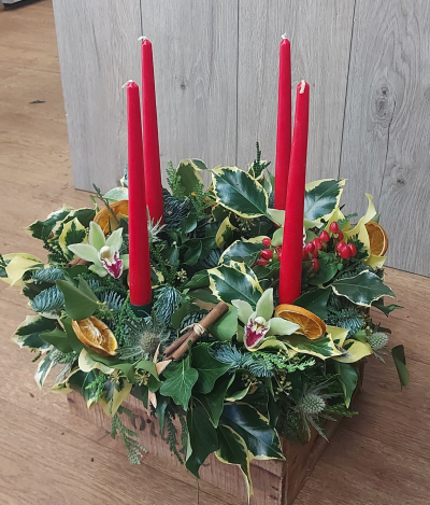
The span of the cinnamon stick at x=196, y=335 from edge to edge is 11 millimeters.
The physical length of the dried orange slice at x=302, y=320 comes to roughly 55 millimeters.
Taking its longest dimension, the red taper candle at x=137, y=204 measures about 225 millimeters.
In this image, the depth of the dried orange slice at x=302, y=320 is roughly 1004 millimeters.
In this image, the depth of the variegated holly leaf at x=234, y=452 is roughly 1018 millimeters.
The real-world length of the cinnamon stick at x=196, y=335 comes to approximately 81 millimeters.
